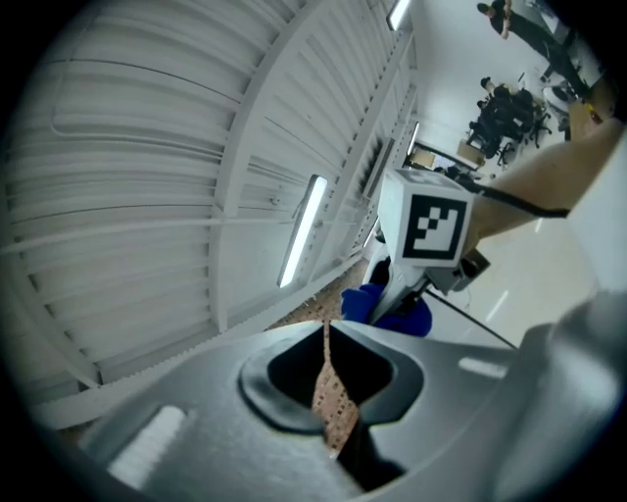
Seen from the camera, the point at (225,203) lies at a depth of 0.77 m.
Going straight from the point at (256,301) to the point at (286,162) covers 1.63 m.
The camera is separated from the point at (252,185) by 1.02 m.
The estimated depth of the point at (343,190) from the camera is 1.90 m.
